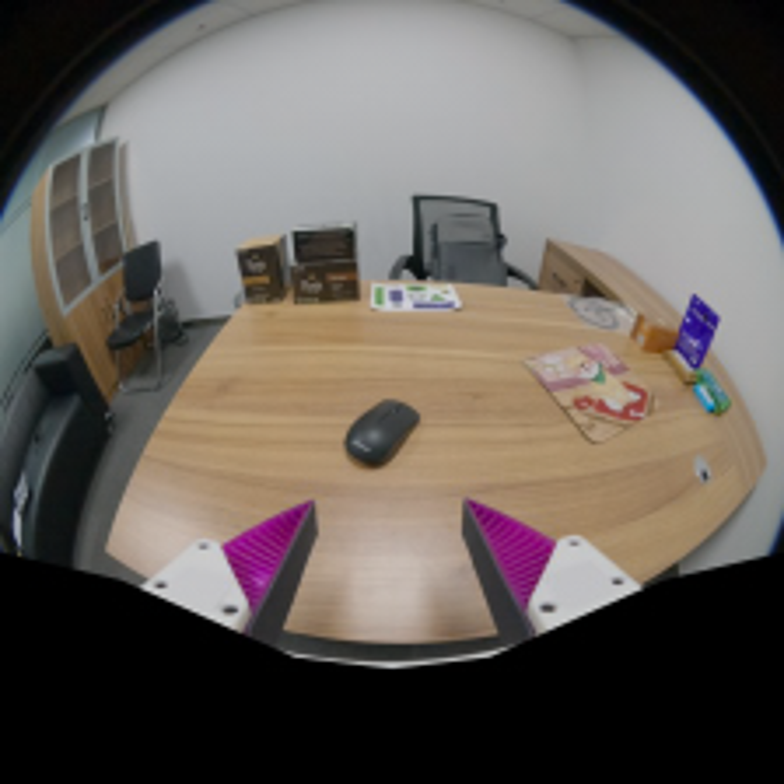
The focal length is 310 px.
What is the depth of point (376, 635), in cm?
20.9
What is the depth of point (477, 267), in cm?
119.4
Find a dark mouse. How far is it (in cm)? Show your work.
Pixel: (372, 439)
Opposite edges: (365, 414), (397, 446)
Span in pixels = sqrt((397 - 365)**2 + (446 - 414)**2) = 45 px
True span ~ 5.5 cm
Distance = focal length * true span / span in pixels = 310 * 5.5 / 45 = 37.9 cm
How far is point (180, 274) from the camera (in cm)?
167.2
